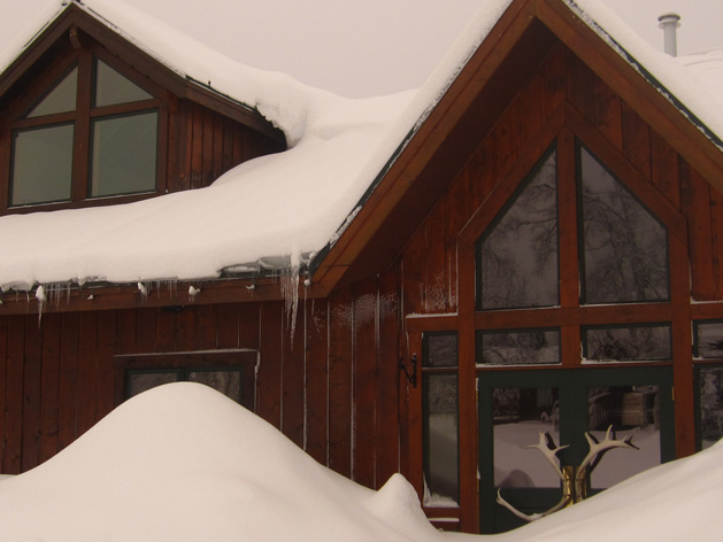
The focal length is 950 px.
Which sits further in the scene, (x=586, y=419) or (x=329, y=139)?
(x=329, y=139)

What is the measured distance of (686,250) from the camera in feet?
21.8

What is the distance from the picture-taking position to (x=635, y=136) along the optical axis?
690 centimetres

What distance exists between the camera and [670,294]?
667 centimetres

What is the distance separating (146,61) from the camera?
31.3ft

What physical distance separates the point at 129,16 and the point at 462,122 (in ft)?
15.4

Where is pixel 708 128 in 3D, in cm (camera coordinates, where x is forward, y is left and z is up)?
(575, -206, 85)

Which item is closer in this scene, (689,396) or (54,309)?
(689,396)

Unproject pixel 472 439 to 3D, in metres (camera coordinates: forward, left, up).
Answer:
(7.05, -0.81, -1.23)

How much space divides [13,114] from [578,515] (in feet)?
25.1

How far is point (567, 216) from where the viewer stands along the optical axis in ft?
23.0

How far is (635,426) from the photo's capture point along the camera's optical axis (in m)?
6.70

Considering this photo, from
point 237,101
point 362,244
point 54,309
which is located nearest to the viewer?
point 362,244

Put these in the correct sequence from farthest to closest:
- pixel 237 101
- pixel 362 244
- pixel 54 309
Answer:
pixel 237 101 > pixel 54 309 > pixel 362 244

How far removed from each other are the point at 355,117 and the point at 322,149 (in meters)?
1.16

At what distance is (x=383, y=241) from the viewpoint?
6.92 meters

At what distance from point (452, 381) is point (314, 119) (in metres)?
5.01

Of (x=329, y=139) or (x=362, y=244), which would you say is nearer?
(x=362, y=244)

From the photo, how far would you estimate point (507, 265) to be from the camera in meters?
7.18

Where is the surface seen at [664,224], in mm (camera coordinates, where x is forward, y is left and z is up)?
(6734, -2107, 326)

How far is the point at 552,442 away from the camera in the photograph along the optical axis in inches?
271

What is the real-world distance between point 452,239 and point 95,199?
4310 mm

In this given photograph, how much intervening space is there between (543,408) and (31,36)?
6.66m
